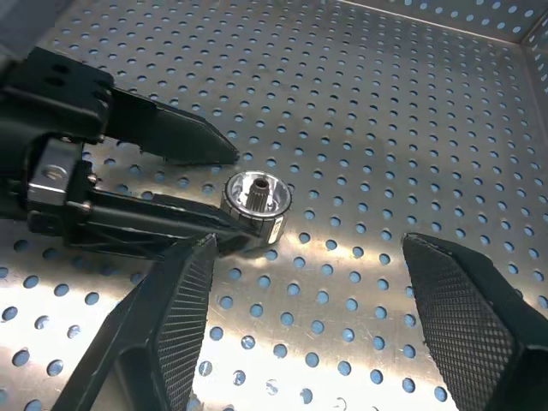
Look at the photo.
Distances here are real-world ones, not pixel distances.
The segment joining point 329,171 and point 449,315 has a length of 170 millimeters.
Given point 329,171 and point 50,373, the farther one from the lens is point 329,171.
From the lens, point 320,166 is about 242 millimeters away.
